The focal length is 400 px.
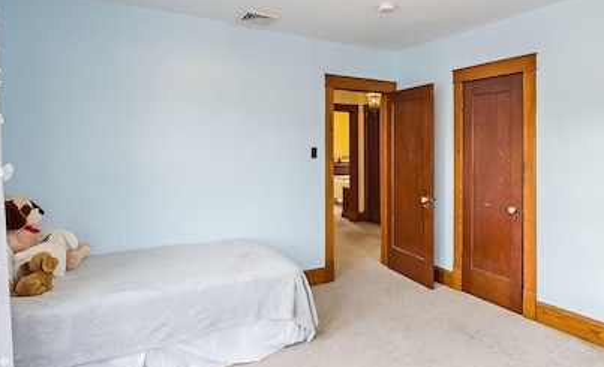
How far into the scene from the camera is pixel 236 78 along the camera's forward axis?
3.61 meters

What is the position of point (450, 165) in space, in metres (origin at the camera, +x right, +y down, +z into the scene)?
(1.47, -0.19, 3.87)

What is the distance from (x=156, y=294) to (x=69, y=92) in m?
1.67

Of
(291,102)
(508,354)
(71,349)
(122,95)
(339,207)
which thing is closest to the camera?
(71,349)

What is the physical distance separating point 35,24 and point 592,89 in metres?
3.98

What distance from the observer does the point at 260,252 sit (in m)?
3.23

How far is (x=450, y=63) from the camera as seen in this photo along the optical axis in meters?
3.77

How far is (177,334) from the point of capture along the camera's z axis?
2553 mm

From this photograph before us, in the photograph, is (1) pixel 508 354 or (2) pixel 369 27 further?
(2) pixel 369 27

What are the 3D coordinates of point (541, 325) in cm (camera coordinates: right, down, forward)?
(185, 108, 310)

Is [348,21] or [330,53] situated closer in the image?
[348,21]

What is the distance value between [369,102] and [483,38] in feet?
11.2

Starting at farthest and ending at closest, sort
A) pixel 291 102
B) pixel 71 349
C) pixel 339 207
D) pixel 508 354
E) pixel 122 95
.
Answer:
pixel 339 207 → pixel 291 102 → pixel 122 95 → pixel 508 354 → pixel 71 349

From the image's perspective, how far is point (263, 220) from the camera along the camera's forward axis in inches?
152

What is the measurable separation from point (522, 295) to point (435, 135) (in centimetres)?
163

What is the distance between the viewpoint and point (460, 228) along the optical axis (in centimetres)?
381

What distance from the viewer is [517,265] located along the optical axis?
130 inches

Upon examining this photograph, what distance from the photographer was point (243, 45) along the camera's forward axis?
360 centimetres

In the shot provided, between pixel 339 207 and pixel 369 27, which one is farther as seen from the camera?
pixel 339 207

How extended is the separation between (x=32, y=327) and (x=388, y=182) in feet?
11.4

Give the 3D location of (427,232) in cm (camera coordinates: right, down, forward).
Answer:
(125, 47, 394)

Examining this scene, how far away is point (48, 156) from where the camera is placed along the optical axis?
3.03m

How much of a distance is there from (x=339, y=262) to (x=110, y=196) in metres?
2.66
